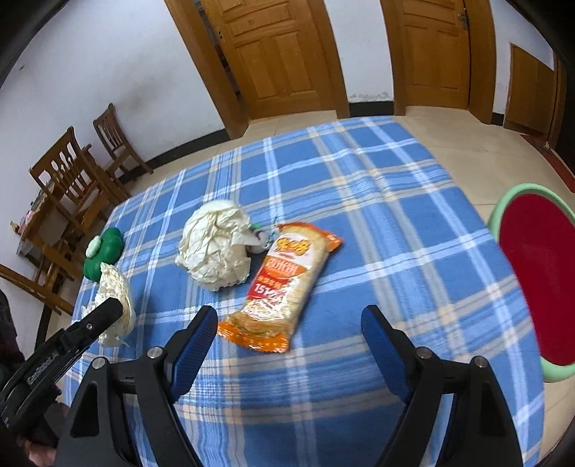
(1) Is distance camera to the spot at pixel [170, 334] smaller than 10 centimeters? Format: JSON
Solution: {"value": false}
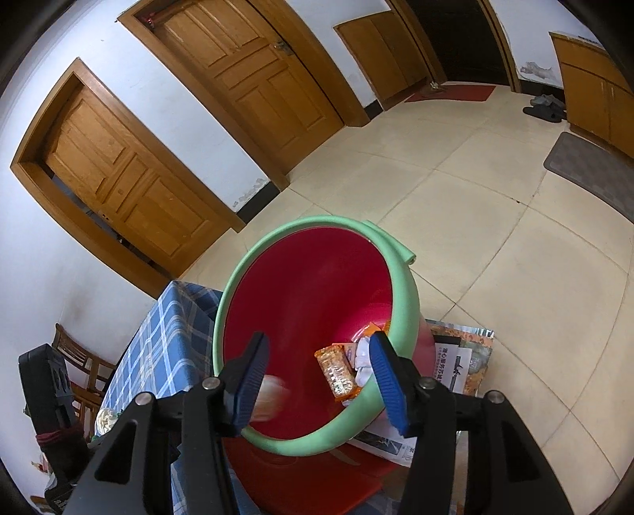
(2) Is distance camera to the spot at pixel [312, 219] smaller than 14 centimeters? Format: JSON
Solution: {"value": false}
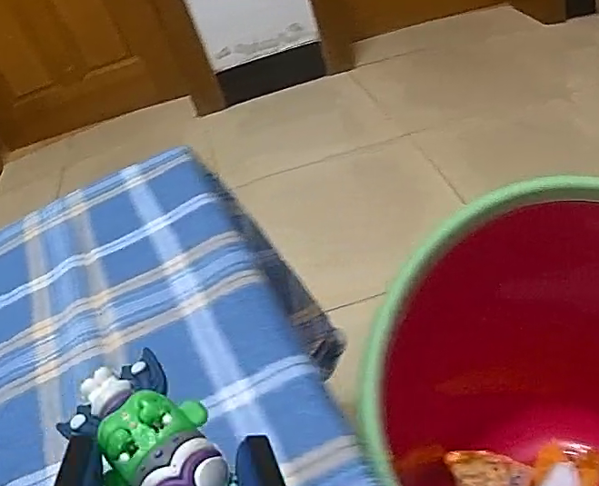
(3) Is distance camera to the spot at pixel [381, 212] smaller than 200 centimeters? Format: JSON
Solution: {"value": true}
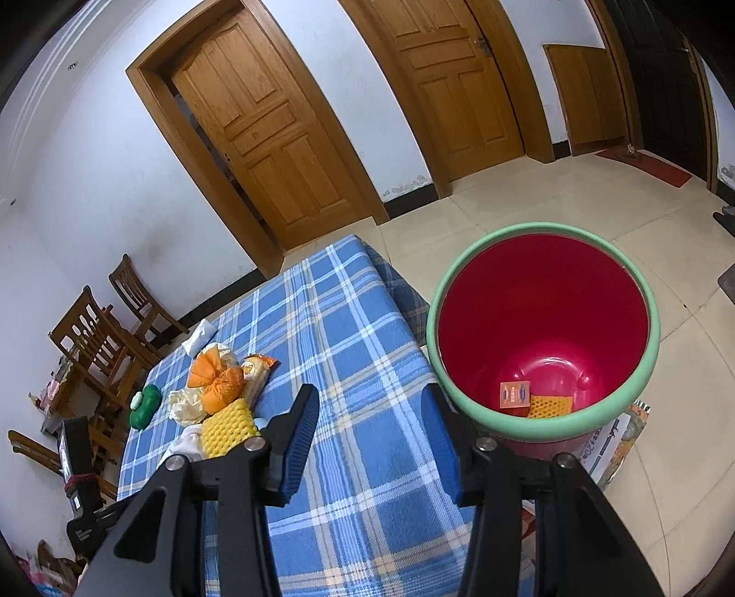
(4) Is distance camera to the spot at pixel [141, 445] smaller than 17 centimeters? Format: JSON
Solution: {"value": false}
